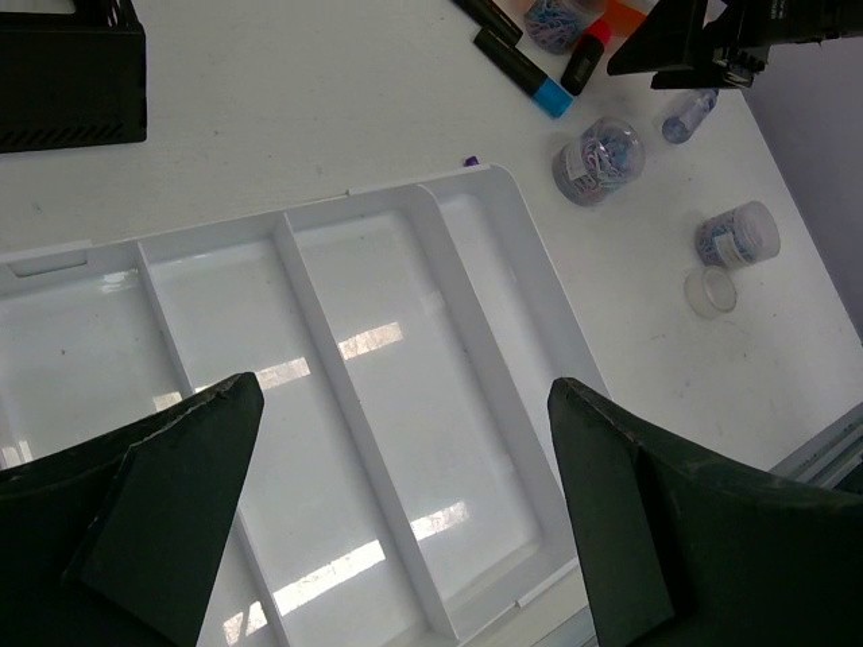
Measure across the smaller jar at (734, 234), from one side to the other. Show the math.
Physical span ≈ 5.6 cm
Edges: (727, 212), (745, 266)
Span in the image = sqrt((745 - 727)^2 + (266 - 212)^2) = 57 px
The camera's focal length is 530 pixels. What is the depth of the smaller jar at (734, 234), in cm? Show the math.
Depth = focal length * physical span / span in the image = 530 * 5.6 / 57 = 52.1 cm
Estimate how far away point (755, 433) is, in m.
0.504
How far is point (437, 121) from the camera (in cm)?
43.1
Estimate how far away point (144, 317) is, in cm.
29.1
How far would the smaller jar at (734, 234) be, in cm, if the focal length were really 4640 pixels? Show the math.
Depth = focal length * physical span / span in the image = 4640 * 5.6 / 57 = 455.9 cm
